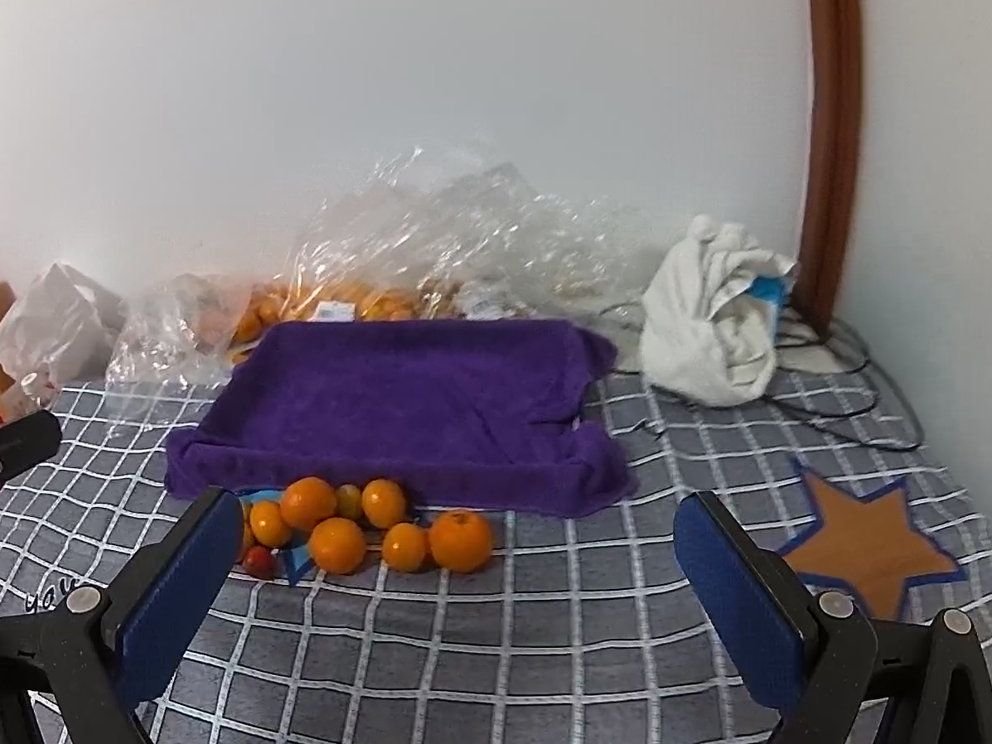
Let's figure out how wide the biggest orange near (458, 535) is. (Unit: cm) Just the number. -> 4.1
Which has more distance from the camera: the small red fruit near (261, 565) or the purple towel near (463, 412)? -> purple towel
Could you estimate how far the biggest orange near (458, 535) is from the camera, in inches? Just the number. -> 12.3
